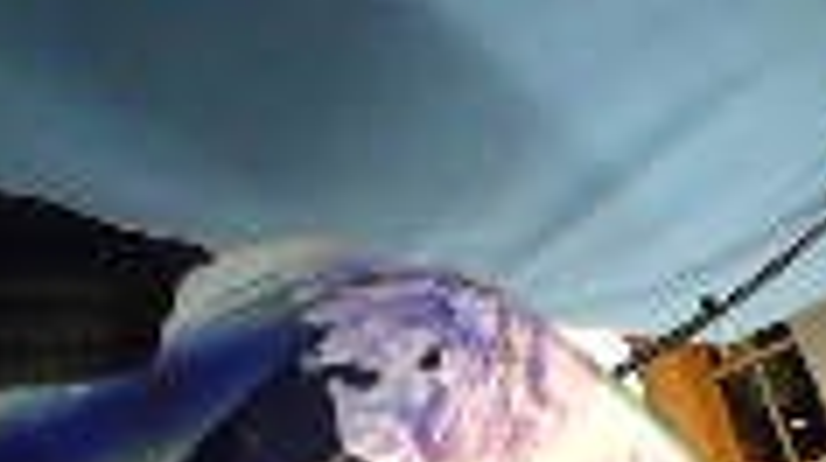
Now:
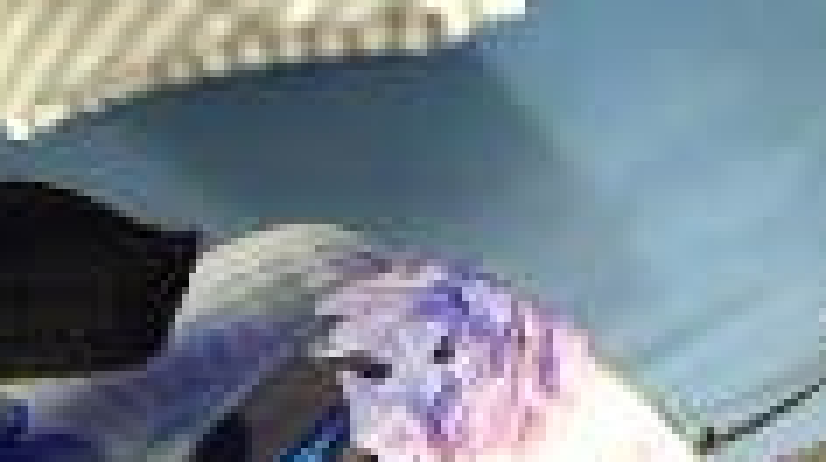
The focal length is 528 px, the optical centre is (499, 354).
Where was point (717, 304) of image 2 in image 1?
[684, 100]
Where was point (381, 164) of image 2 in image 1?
out of view
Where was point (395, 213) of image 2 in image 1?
[188, 13]
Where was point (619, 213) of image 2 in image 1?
out of view
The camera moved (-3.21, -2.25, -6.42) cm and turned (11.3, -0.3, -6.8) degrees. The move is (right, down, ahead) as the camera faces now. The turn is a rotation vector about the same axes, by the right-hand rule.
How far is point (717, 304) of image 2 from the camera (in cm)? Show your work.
Same point in image 1: (684, 100)
Lens distortion: too large to triangulate
Depth by eye: about 24.9 cm
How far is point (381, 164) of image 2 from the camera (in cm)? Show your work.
Same point in image 1: out of view, so can't triangulate
Depth by eye: about 17.1 cm
